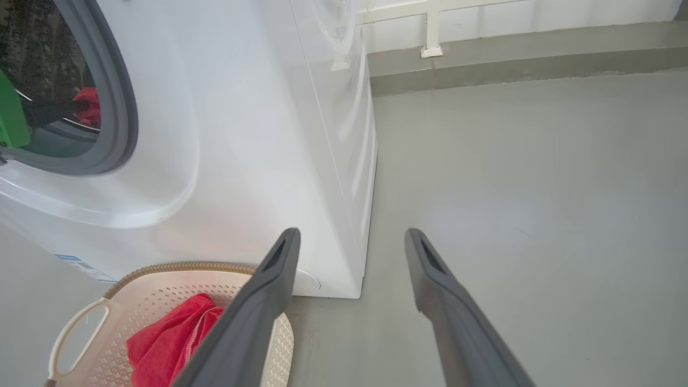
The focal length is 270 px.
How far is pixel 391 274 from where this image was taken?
506mm

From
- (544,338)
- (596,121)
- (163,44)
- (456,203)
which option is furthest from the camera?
(596,121)

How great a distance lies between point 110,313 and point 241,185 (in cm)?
35.2

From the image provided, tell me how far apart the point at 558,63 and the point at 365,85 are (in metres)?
0.76

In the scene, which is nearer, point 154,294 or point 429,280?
point 429,280

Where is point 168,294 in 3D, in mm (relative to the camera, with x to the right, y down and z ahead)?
(-310, 141, 461)

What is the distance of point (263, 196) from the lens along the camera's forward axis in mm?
279

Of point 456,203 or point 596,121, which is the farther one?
point 596,121

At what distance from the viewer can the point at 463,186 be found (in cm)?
62.2

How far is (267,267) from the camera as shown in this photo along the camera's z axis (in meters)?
0.09

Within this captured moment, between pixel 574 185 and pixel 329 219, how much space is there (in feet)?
1.94

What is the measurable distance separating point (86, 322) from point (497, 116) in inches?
41.60

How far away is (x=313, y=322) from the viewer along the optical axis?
1.550 feet

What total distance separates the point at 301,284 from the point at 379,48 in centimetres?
111.1

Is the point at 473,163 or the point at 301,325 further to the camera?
the point at 473,163

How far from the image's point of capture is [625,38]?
0.83 meters

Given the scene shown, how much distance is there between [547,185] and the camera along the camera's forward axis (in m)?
0.57

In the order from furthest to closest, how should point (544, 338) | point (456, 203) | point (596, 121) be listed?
1. point (596, 121)
2. point (456, 203)
3. point (544, 338)

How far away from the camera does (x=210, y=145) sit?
0.772 ft

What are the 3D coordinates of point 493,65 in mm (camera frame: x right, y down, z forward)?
(511, -510, 876)

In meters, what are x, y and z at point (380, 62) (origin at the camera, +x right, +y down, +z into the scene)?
(0.149, -0.617, 1.052)

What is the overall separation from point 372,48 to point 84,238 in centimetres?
116.4

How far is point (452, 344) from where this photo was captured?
0.217ft
